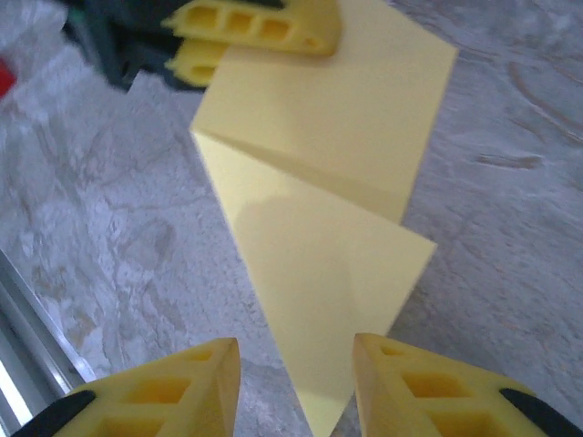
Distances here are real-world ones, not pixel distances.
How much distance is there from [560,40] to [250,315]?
186 mm

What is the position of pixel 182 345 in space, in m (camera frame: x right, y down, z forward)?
(-0.054, 0.062, 0.173)

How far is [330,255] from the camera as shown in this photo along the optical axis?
11.9cm

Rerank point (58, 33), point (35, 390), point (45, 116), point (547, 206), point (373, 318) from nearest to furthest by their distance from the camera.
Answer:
point (373, 318) → point (547, 206) → point (35, 390) → point (45, 116) → point (58, 33)

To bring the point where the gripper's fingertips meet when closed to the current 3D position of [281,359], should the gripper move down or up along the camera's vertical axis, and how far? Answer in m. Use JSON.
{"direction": "down", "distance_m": 0.026}

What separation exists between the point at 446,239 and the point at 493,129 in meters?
0.054

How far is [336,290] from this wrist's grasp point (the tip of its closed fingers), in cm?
3.2

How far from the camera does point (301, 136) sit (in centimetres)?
13.7

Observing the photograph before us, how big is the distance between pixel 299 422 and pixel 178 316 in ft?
0.255

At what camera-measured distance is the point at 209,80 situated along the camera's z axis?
0.146 metres

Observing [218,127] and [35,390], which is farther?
[35,390]

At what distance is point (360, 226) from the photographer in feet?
0.377

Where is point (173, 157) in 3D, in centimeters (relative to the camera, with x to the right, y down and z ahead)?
(-7.3, -3.8, 21.6)

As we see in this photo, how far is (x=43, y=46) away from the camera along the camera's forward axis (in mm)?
317

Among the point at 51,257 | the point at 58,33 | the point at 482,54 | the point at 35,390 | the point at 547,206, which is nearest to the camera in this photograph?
the point at 547,206

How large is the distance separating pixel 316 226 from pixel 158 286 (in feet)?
0.364

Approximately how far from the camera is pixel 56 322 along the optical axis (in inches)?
8.13

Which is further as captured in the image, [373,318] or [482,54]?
[482,54]

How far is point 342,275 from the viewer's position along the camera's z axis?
11.8cm

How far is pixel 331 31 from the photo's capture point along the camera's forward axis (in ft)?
0.437

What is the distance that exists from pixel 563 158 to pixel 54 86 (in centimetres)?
35.0

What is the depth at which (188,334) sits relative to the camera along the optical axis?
174 millimetres

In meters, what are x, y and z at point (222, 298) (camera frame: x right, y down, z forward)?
(-0.034, 0.039, 0.174)

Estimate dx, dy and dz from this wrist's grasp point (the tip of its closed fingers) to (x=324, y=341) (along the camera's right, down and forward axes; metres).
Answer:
(0.010, 0.008, 0.032)

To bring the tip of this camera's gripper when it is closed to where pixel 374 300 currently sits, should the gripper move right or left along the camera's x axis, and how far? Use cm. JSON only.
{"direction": "right", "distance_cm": 2.6}

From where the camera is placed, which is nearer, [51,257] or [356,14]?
[356,14]

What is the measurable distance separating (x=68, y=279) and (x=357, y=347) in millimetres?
199
